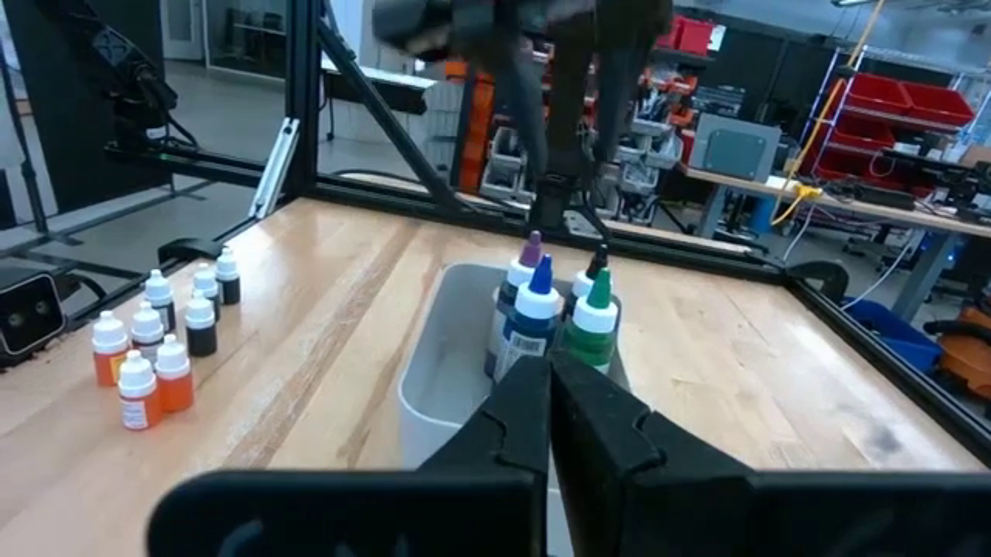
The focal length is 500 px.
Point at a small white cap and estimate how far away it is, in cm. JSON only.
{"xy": [135, 384], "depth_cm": 28.1}
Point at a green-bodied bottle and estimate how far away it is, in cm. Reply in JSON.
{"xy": [590, 330], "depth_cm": 31.8}
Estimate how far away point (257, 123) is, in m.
3.65
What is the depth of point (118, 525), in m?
0.24
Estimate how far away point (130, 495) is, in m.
0.25
